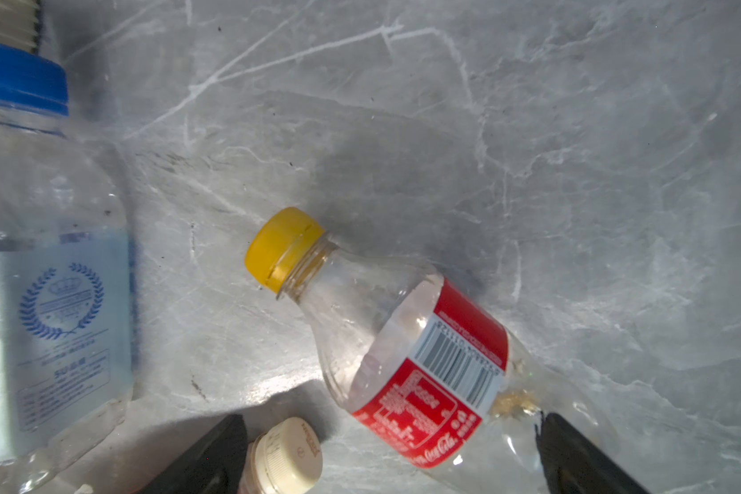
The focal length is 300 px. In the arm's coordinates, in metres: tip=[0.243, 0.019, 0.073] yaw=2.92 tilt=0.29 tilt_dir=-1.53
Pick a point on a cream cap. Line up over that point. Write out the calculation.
Cream cap: at (287, 450)
Going straight down, the gripper lands at: (388, 421)
Gap right in the picture ≈ -0.050 m
Gap up in the picture ≈ -0.042 m
Picture right, in the arm's axes = (cos(yaw), sin(yaw)) = (cos(2.92), sin(2.92)) = (-0.976, 0.220)
Picture up, in the arm's axes = (-sin(yaw), cos(yaw)) = (-0.220, -0.976)
Move = gap right * picture right + gap up * picture up = -0.050 * (-0.976, 0.220) + (-0.042) * (-0.220, -0.976) = (0.058, 0.030) m
Goal = tip + move = (0.243, 0.019) + (0.058, 0.030) = (0.301, 0.049) m
Distance to move = sqrt(0.058^2 + 0.030^2) = 0.065 m
Lined up before moving (within 0.02 m)? 0.065 >= 0.02, so no
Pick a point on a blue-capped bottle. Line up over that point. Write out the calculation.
Blue-capped bottle: at (53, 313)
Going straight down, the gripper lands at: (388, 421)
Gap right in the picture ≈ -0.138 m
Gap up in the picture ≈ 0.024 m
Picture right, in the arm's axes = (cos(yaw), sin(yaw)) = (cos(2.92), sin(2.92)) = (-0.976, 0.220)
Picture up, in the arm's axes = (-sin(yaw), cos(yaw)) = (-0.220, -0.976)
Move = gap right * picture right + gap up * picture up = -0.138 * (-0.976, 0.220) + 0.024 * (-0.220, -0.976) = (0.129, -0.054) m
Goal = tip + move = (0.243, 0.019) + (0.129, -0.054) = (0.372, -0.035) m
Distance to move = sqrt(0.129^2 + (-0.054)^2) = 0.140 m
Lined up before moving (within 0.02 m)? 0.140 >= 0.02, so no
